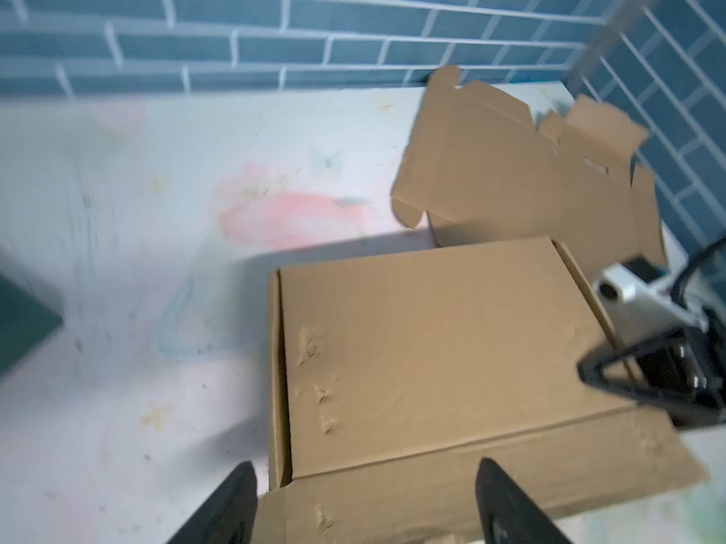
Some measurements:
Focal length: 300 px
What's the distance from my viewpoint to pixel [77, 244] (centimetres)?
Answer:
29.3 cm.
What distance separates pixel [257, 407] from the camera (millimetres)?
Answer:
270 mm.
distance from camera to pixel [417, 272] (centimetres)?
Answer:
28.7 cm.
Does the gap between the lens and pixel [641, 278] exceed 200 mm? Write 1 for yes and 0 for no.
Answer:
1
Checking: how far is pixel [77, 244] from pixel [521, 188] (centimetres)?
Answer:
57.3 cm.
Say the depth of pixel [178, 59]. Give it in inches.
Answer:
15.3 in.
